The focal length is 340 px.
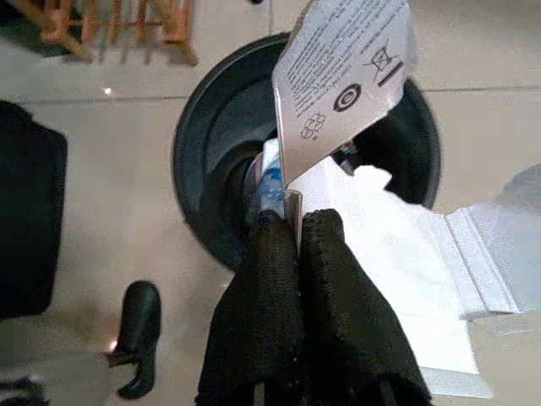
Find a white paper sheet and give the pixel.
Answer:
(396, 253)

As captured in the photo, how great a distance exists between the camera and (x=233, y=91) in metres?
0.33

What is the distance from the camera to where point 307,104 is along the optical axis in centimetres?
10.6

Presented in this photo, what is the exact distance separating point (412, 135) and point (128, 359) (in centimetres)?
50.2

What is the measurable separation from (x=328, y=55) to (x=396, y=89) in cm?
3.0

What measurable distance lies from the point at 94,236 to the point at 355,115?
1.879ft

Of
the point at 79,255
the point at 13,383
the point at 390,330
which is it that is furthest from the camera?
the point at 79,255

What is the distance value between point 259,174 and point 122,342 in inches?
13.94

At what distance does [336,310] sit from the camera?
6.0 cm

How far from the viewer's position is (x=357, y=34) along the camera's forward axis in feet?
0.31

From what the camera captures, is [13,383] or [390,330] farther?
[13,383]

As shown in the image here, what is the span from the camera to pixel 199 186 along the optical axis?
0.33 meters

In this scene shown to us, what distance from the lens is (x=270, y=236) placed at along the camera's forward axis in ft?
0.25

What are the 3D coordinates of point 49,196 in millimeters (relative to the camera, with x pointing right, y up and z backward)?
(-357, 1, -552)

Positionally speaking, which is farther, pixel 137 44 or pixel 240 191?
pixel 137 44

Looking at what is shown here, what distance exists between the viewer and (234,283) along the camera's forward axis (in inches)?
2.70

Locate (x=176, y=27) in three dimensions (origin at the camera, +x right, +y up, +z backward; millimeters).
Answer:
(-139, 254, -509)

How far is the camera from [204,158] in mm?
340
